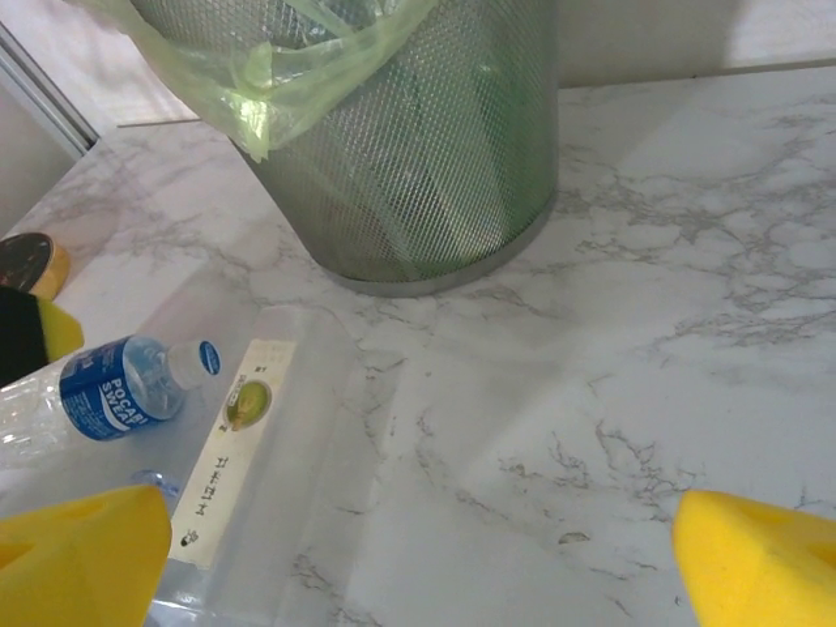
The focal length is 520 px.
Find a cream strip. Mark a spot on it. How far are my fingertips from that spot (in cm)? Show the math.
Where the fingertips would meet: pixel (420, 516), depth: about 9.3 cm
Cream strip: pixel (229, 444), depth: about 26.6 cm
Ahead = object depth - fingertip depth = 26.6 - 9.3 = 17.3 cm
Right of the fingertips: about -9.9 cm
Down from the fingertips: about 3.0 cm
Straight-line distance = sqrt(ahead^2 + right^2 + down^2) = sqrt(17.3^2 + (-9.9)^2 + 3.0^2) = 20.2 cm
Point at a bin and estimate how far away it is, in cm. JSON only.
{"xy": [392, 157], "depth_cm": 27.1}
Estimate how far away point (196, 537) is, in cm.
23.9
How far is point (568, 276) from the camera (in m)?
0.343
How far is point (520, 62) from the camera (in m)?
0.269
